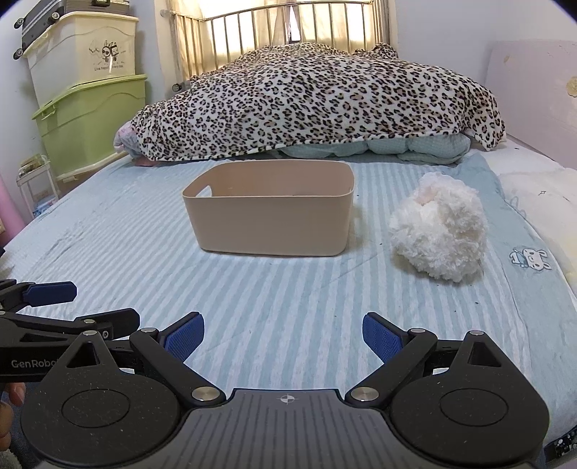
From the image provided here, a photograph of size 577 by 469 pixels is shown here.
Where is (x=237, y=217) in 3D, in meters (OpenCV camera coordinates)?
(-0.077, -0.056, 0.415)

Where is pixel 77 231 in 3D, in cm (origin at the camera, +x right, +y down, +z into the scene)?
(-59.2, -6.2, 59.3)

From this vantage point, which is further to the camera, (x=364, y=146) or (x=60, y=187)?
(x=60, y=187)

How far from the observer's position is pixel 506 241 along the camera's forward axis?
416 millimetres

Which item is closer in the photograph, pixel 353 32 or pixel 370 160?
pixel 370 160

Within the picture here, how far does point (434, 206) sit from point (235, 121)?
722 mm

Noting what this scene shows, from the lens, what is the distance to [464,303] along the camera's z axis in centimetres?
32.5

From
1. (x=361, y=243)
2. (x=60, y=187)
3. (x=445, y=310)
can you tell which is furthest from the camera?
(x=60, y=187)

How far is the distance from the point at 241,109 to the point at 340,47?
141.1 centimetres

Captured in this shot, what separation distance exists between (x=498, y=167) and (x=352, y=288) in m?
0.696

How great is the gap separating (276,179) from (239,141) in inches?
15.68

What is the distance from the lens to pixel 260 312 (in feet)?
1.171

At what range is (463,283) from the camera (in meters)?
0.355

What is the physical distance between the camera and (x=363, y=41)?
149.2cm

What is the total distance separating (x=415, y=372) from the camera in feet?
0.223

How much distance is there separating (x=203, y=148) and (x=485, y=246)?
91.9 centimetres

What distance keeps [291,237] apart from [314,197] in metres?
0.078

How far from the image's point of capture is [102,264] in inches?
18.26

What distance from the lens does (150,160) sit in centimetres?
105.3

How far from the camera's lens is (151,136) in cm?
91.2

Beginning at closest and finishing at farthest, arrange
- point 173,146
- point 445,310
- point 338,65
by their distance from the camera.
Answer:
point 445,310 < point 338,65 < point 173,146

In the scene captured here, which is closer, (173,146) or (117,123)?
(173,146)

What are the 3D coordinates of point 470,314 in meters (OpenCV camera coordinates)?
(0.257, 0.086, 0.307)
